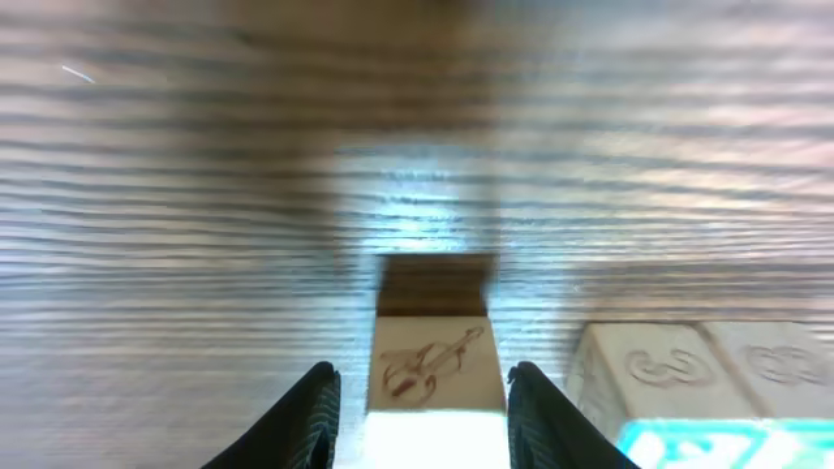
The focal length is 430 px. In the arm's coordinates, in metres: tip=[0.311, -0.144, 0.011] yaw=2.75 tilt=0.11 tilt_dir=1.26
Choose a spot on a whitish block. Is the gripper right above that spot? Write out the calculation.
Whitish block: pixel (434, 365)
Where the gripper would land: (413, 385)
Gap right in the image: about 0.005 m
Gap up in the image: about 0.004 m
Image right, in the arm's axes = (cos(yaw), sin(yaw)) = (cos(2.75), sin(2.75)) = (-0.924, 0.382)
Image up, in the arm's axes = (-sin(yaw), cos(yaw)) = (-0.382, -0.924)
Move = gap right * image right + gap up * image up = 0.005 * (-0.924, 0.382) + 0.004 * (-0.382, -0.924) = (-0.006, -0.002) m
New position = tip + move = (0.311, -0.144) + (-0.006, -0.002) = (0.305, -0.146) m
Length of the move = sqrt((-0.006)^2 + (-0.002)^2) = 0.006 m
Lined up (within 0.02 m)? 0.006 < 0.02, so yes
